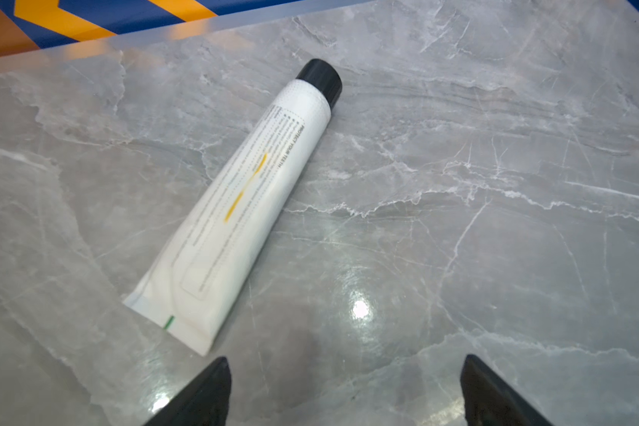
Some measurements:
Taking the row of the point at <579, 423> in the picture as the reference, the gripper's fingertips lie above it.
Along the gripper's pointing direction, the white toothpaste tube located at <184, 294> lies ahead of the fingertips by 4 centimeters.
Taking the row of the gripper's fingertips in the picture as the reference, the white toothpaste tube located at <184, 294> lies above it.
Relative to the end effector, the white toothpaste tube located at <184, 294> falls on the left.
